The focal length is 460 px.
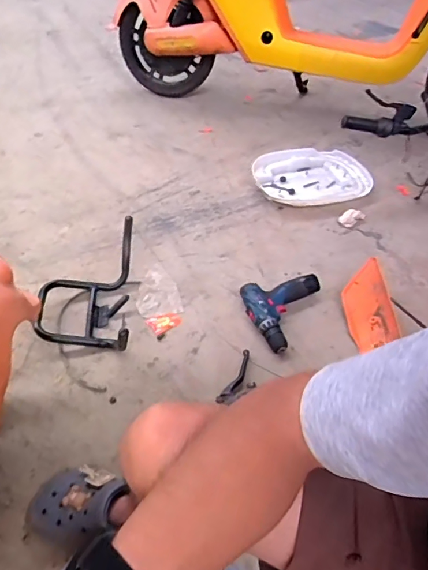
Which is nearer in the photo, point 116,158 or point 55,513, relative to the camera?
point 55,513

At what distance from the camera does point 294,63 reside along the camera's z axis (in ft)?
4.939

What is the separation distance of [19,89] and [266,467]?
6.440 ft

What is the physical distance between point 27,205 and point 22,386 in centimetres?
54.8

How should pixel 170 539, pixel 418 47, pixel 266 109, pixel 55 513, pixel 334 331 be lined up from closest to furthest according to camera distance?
pixel 170 539
pixel 55 513
pixel 334 331
pixel 418 47
pixel 266 109

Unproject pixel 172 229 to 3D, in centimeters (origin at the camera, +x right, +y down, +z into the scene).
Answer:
(-10.9, -14.7, 122.0)

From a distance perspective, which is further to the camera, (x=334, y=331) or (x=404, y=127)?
(x=404, y=127)

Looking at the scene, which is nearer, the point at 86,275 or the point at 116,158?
the point at 86,275

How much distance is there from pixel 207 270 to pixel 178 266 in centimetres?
7.5

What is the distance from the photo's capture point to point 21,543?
723 mm

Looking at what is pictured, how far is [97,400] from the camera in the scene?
874 mm

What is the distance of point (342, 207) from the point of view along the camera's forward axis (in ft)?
4.183

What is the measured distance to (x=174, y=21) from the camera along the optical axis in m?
1.549

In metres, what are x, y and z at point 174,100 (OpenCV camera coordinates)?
(-0.147, -0.685, 1.686)

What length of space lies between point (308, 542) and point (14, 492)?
0.584 m

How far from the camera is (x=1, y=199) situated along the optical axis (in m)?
1.309

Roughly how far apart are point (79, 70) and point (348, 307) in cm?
155.6

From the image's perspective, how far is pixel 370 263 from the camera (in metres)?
1.025

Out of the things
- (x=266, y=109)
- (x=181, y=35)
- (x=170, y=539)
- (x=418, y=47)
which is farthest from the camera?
(x=266, y=109)

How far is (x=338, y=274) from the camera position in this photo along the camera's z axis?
1.115 m

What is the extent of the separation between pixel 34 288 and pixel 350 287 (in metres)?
0.732

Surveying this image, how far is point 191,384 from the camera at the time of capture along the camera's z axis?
2.939 feet

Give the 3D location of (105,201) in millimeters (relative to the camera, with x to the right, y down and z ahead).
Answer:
(-302, -232, 1277)
